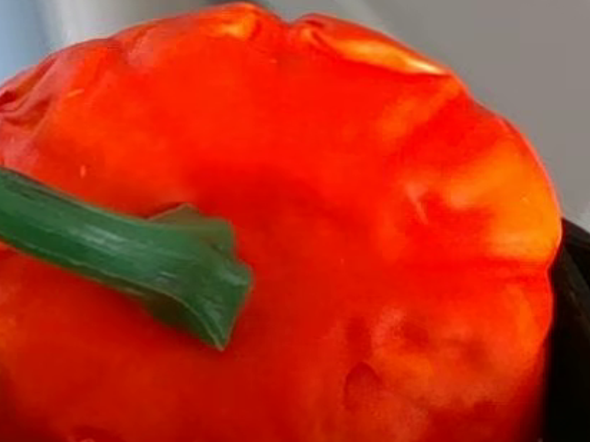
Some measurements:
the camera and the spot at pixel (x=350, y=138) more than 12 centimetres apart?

No.

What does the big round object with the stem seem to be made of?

It looks like smooth, shiny plastic or a waxy natural skin, but it's hard to tell which.

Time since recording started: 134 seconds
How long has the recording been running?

The recording has been running for 134 seconds.

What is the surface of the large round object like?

It is glossy, with wrinkles and dents around its edge and patches of lighter orange.

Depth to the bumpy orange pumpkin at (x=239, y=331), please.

It's 8.5 centimetres away.

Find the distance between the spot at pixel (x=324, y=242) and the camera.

8.8 centimetres from the camera.

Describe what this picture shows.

A close-up of a rounded red-orange object like a pepper or pumpkin with a green stem, in front of a blurry grey background with something black at the right edge.

